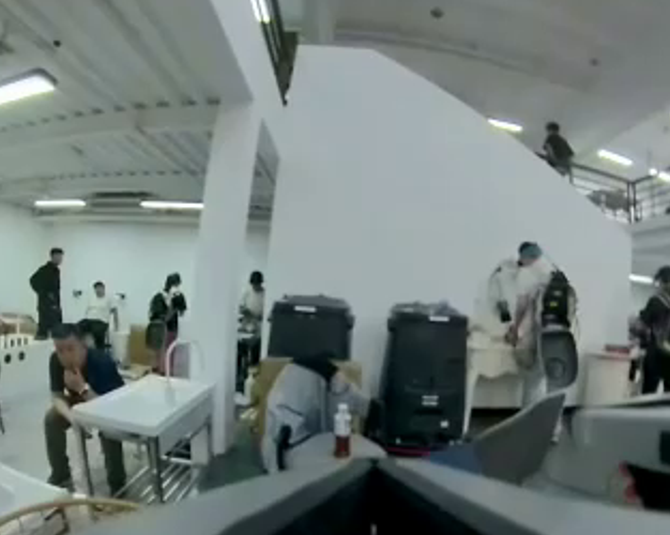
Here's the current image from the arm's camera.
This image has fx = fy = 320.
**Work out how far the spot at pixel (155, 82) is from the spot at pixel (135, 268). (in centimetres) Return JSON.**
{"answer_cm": 340}

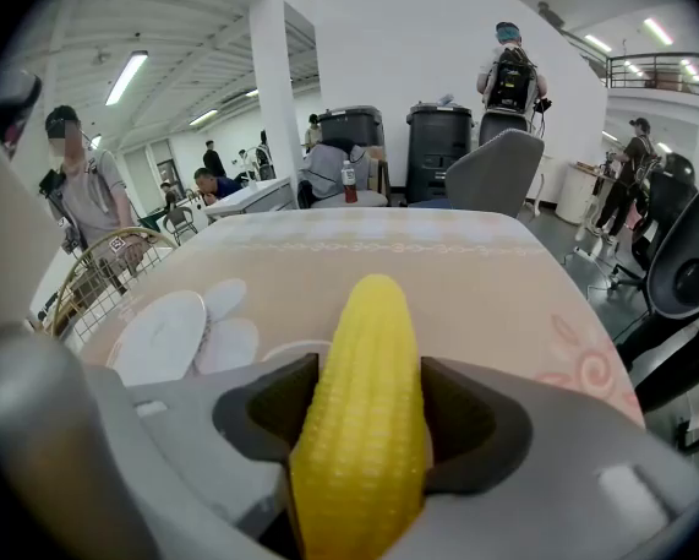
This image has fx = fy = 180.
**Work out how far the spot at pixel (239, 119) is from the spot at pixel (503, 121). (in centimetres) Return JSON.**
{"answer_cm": 563}

